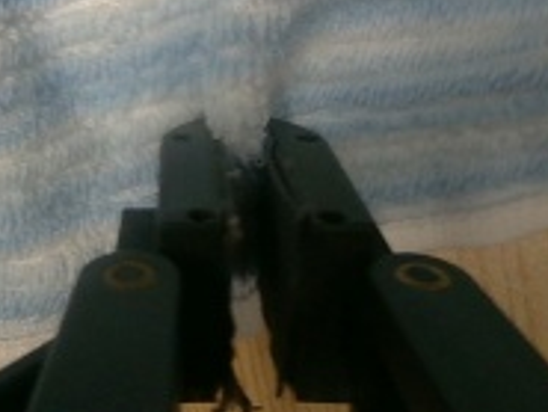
Question: Give me the range from the camera to pixel 451,22.
Answer: The estimated depth of pixel 451,22 from the camera is 9.1 cm.

Question: Give me the range from the camera to pixel 516,294.
Answer: The estimated depth of pixel 516,294 from the camera is 12.9 cm.

Question: Give me the range from the camera to pixel 413,81.
Answer: The estimated depth of pixel 413,81 from the camera is 9.3 cm.

Question: Give me the range from the camera to pixel 125,286.
Answer: The estimated depth of pixel 125,286 from the camera is 7.1 cm.

Question: Give me the range from the camera to pixel 66,259.
Answer: The estimated depth of pixel 66,259 from the camera is 10.0 cm.

